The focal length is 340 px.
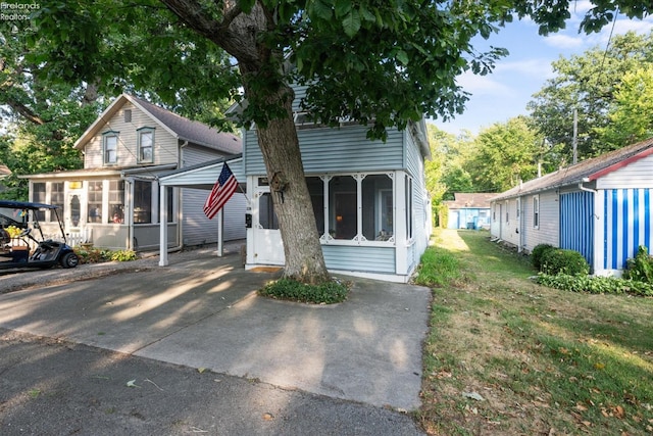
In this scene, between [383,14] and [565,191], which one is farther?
[565,191]

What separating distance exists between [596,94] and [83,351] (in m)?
38.5

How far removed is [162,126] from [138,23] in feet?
26.4

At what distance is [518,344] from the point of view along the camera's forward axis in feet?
14.9

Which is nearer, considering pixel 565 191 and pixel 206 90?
pixel 206 90

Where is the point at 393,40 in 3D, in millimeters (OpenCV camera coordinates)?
(816, -2168, 4145)

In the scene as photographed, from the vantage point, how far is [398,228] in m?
8.09

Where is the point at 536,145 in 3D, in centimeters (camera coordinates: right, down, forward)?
(2261, -781, 3659)

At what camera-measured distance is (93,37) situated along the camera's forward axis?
5.76m

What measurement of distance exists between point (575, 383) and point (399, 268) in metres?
4.73

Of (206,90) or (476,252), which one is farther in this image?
(476,252)

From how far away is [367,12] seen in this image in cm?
293

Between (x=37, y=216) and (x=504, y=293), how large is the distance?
19.1 meters

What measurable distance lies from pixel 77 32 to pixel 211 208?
4.60 meters

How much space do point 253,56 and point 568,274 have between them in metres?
9.04

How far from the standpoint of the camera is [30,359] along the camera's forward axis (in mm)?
3875

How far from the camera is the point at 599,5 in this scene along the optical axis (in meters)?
5.26

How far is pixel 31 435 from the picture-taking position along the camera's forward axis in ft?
8.33

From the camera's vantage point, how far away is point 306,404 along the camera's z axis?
9.84 ft

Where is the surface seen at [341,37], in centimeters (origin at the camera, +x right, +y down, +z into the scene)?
(18, -220, 412)

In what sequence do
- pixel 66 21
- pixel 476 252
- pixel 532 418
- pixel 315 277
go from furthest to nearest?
pixel 476 252
pixel 315 277
pixel 66 21
pixel 532 418

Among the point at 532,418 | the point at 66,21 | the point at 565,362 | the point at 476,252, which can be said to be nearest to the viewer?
the point at 532,418

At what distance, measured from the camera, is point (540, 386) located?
135 inches
